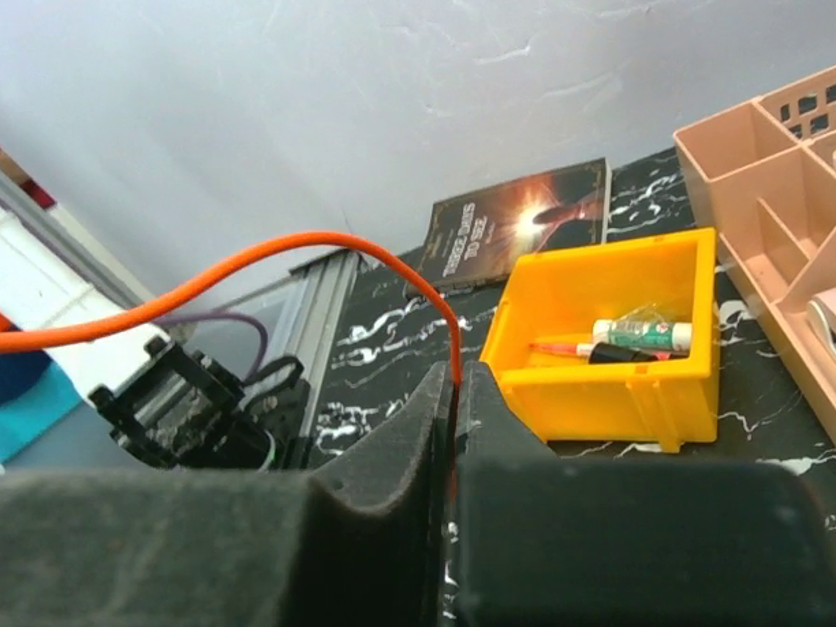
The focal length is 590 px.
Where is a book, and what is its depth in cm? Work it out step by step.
Pixel: (537, 213)
Opposite edges: (422, 253), (608, 202)
Apparent span = sqrt((608 - 422)^2 + (253 - 202)^2) = 193 px
True span ≈ 20.5 cm
Distance = focal length * true span / apparent span = 590 * 20.5 / 193 = 62.7 cm
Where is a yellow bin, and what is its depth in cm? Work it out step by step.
Pixel: (574, 286)
Opposite edges: (596, 247), (604, 439)
Apparent span = sqrt((604 - 596)^2 + (439 - 247)^2) = 192 px
True span ≈ 13.0 cm
Distance = focal length * true span / apparent span = 590 * 13.0 / 192 = 39.9 cm
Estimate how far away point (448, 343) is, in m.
0.532
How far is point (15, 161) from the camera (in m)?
0.665
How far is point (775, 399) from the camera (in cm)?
36.0
